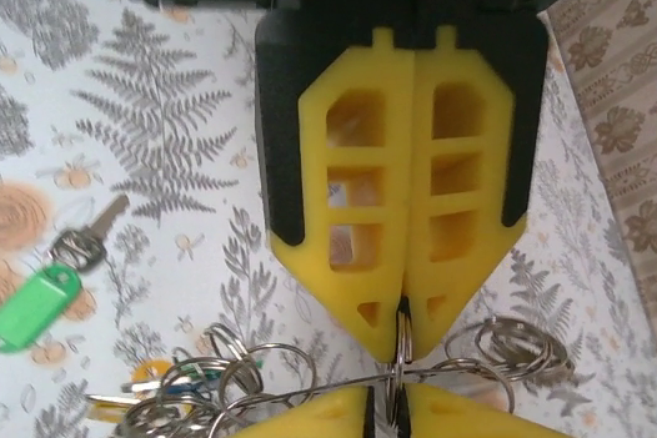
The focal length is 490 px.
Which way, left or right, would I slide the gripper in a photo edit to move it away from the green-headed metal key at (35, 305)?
right
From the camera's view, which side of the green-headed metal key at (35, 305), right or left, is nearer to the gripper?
right
